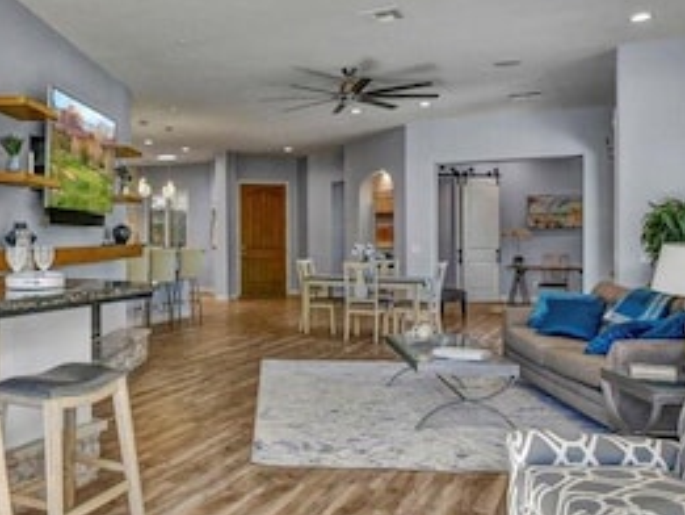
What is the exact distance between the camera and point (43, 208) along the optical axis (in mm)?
4527

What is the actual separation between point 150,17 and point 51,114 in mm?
1065

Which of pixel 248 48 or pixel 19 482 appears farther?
pixel 248 48

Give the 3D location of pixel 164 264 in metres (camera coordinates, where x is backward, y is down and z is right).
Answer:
(-8.35, 0.08, -2.31)

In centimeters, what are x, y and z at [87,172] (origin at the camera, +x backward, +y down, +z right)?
(-509, -68, -204)

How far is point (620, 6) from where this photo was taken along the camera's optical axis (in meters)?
5.15

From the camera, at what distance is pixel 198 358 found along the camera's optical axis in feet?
21.6

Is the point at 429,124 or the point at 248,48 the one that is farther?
the point at 429,124

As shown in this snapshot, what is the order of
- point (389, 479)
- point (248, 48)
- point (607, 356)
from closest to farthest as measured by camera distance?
point (389, 479), point (607, 356), point (248, 48)

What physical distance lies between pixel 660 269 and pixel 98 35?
4.05 metres

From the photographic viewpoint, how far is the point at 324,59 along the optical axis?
20.3 feet

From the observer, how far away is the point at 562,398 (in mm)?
5031

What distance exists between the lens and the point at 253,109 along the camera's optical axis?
323 inches

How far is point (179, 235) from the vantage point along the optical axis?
1277cm

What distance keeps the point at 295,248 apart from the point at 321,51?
756 centimetres

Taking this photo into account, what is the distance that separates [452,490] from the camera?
11.3 ft

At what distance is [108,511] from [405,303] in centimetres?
596

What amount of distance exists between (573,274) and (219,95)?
23.7ft

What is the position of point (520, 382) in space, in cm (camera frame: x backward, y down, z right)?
(-589, 99, 133)

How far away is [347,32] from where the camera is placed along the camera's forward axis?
213 inches

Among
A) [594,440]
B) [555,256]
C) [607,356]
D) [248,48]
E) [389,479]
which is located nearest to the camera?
[594,440]

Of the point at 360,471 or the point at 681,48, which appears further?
the point at 681,48

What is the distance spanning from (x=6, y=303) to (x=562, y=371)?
3.84 metres
